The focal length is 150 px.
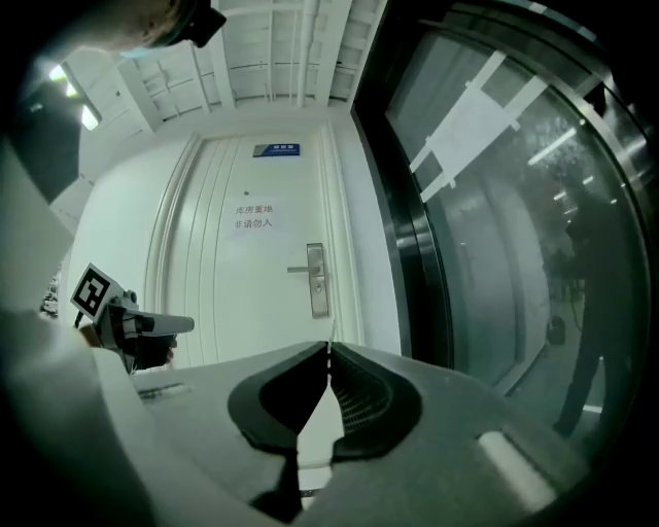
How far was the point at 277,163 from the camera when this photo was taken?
30.56 inches

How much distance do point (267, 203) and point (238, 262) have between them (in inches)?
12.68

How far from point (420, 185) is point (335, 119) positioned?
2.858 feet

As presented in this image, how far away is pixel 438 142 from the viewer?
1.535 ft

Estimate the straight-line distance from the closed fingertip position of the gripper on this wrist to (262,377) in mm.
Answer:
56

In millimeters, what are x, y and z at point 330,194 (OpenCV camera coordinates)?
(-6, -341, 741)

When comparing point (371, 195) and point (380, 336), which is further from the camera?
point (371, 195)

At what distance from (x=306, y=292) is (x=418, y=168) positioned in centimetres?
78.2

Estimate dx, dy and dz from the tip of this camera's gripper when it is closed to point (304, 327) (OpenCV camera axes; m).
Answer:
(-0.106, 0.225, 0.513)

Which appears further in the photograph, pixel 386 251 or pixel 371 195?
pixel 371 195

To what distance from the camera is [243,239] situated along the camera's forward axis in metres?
0.654

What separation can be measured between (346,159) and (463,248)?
784mm

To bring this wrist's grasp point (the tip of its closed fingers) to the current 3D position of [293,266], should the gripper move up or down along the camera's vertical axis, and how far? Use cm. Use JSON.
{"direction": "up", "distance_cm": 3.5}

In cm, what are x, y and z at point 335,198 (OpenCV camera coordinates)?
(2.0, -31.5, 73.4)

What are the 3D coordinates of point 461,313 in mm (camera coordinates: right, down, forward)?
(491, 194, 466)

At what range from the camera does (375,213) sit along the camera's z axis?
0.766 meters

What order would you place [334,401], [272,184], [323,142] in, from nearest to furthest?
[334,401], [272,184], [323,142]

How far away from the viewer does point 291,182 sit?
76.2cm

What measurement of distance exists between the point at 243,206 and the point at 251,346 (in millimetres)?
651

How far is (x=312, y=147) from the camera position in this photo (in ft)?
2.777

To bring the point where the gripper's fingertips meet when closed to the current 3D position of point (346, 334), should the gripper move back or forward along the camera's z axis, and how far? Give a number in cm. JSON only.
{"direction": "forward", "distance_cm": 49.4}

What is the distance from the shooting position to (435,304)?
585mm

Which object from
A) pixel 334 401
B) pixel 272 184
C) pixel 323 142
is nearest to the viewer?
pixel 334 401

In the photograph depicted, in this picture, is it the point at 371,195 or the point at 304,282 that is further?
the point at 371,195

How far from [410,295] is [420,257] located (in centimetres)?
18.8

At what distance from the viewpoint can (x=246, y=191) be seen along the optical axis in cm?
70.6

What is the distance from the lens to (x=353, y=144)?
2.889 ft
